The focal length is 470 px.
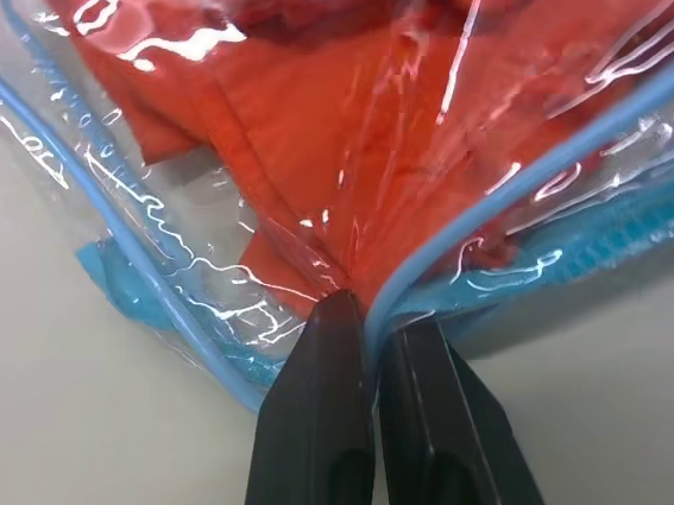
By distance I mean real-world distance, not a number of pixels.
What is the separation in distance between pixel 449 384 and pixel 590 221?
0.039 m

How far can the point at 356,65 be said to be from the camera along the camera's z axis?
104 mm

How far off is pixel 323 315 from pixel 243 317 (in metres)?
0.040

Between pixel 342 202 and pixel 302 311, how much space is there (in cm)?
2.6

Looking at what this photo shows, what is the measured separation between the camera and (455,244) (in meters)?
0.079

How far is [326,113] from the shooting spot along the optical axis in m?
0.103

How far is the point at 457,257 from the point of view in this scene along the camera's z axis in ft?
0.263

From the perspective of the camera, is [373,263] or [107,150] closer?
[373,263]

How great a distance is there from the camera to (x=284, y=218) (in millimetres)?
101

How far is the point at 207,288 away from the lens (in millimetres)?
114

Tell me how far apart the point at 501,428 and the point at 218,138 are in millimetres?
84

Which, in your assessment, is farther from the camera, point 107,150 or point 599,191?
point 107,150

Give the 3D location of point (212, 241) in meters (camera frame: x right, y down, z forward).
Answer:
(-0.032, -0.003, 0.121)

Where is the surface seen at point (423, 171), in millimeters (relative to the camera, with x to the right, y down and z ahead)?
(17, -16, 91)

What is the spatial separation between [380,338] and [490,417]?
0.068 ft

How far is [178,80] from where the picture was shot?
113 millimetres

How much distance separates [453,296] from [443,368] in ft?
0.051

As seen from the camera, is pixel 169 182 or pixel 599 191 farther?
pixel 169 182

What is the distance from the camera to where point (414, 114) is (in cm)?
9.6

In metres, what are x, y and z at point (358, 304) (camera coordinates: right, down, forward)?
(0.004, 0.009, 0.079)

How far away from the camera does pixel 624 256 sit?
0.079 m
